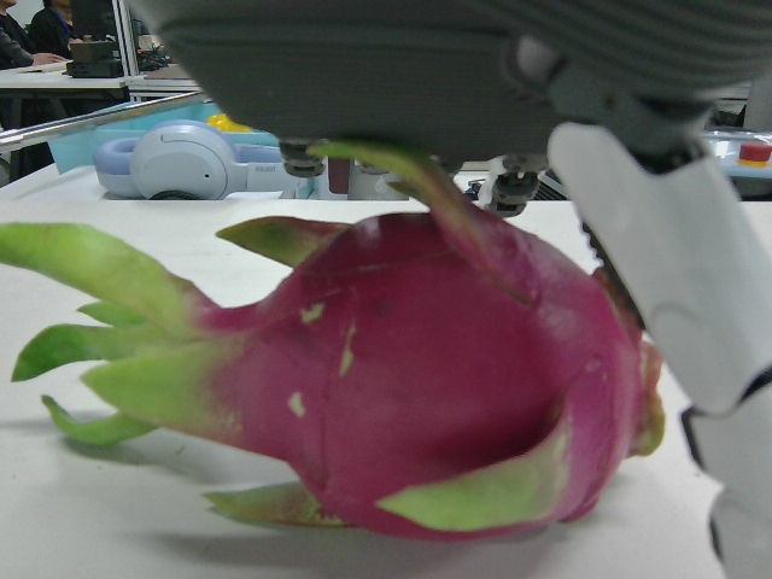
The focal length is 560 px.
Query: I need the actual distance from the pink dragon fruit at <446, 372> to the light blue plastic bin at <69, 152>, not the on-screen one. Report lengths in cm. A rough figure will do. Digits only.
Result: 67
